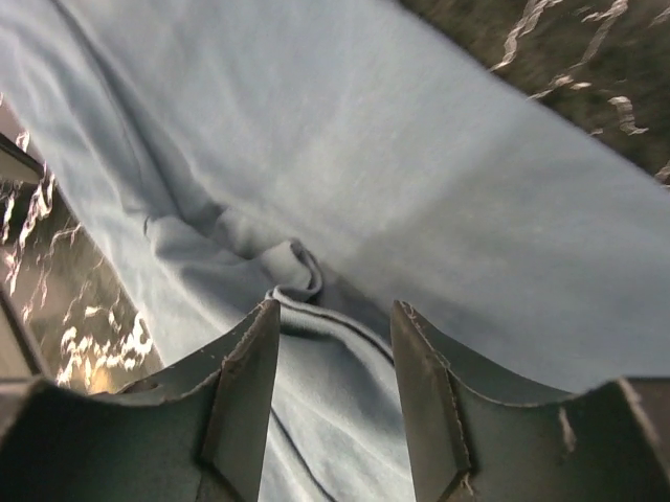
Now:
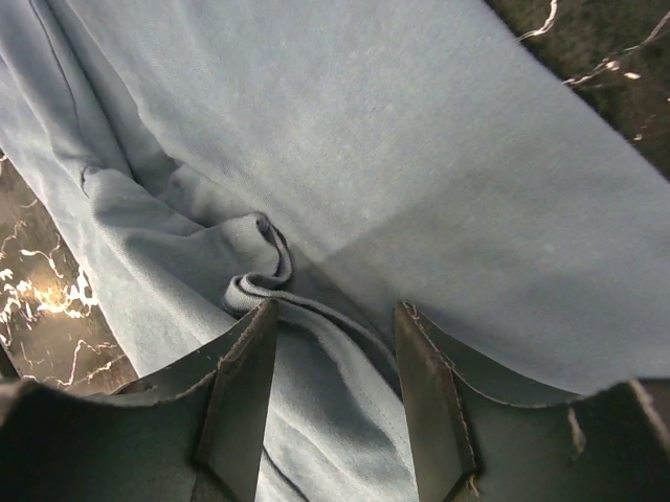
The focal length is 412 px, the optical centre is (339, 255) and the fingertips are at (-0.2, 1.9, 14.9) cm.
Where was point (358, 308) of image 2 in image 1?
[381, 312]
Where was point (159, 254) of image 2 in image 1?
[208, 280]
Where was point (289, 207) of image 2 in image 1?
[318, 230]
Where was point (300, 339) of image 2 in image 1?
[330, 345]
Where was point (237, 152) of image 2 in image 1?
[272, 191]
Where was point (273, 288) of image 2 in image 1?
[307, 301]
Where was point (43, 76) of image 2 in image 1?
[115, 152]
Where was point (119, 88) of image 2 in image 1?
[175, 154]
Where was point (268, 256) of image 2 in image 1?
[302, 276]
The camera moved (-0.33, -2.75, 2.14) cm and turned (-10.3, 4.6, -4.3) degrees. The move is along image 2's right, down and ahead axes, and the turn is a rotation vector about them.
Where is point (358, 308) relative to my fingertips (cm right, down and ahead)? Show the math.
Match in image 1: (381, 312)
Lens distortion: small
Without the rotation = (381, 312) rotated by (10.3, -4.6, 4.3) degrees = (346, 239)
Disparity in y = 239 - 308 = -69 px
Pixels from centre = 239 - 255 = -16 px
Depth = (focal length · move down - pixels from centre · move ahead) / disparity = (412 · (-2.75) - (-16) · 2.14) / (-69) = (-1133 - (-34.24)) / (-69) = -1098.76 / (-69) = 15.9 cm
Right of the camera = (x - centre x) · depth / focal length = (358 - 339) · 15.9 / 412 = 0.7 cm
Down from the camera = (y - centre y) · depth / focal length = (308 - 255) · 15.9 / 412 = 2.0 cm
Offset = (right, down, depth) - fingertips = (0.7, 2.0, 15.9) - (-0.2, 1.9, 14.9) = (0.9, 0.1, 1.0) cm
Between the fingers? maybe
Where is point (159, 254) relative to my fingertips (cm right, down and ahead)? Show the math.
Match in image 1: (208, 280)
Lens distortion: small
Without the rotation = (208, 280) rotated by (10.3, -4.6, 4.3) degrees = (171, 194)
Disparity in y = 194 - 254 = -60 px
Pixels from centre = 194 - 255 = -61 px
Depth = (focal length · move down - pixels from centre · move ahead) / disparity = (412 · (-2.75) - (-61) · 2.14) / (-60) = (-1133 - (-130.54)) / (-60) = -1002.46 / (-60) = 16.7 cm
Right of the camera = (x - centre x) · depth / focal length = (159 - 339) · 16.7 / 412 = -7.3 cm
Down from the camera = (y - centre y) · depth / focal length = (254 - 255) · 16.7 / 412 = 0.0 cm
Offset = (right, down, depth) - fingertips = (-7.3, 0.0, 16.7) - (-0.2, 1.9, 14.9) = (-7.1, -1.9, 1.8) cm
Between the fingers? no
